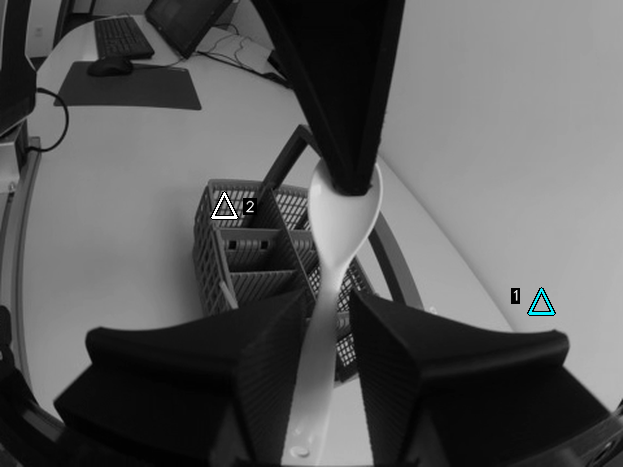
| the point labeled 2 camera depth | 0.332 meters |
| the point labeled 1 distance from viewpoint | 0.557 meters |
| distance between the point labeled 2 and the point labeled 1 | 0.736 meters |
